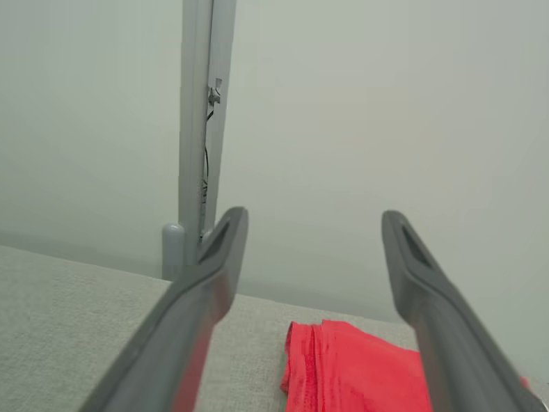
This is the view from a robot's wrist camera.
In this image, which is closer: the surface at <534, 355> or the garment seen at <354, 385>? garment seen at <354, 385>
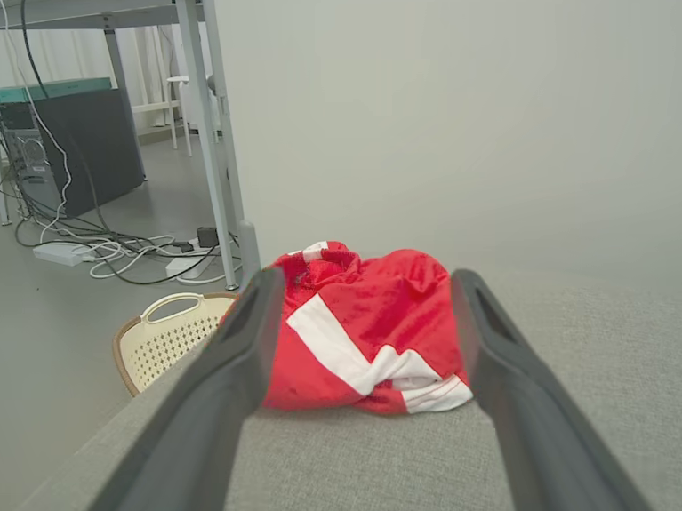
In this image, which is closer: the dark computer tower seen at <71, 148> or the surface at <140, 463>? surface at <140, 463>
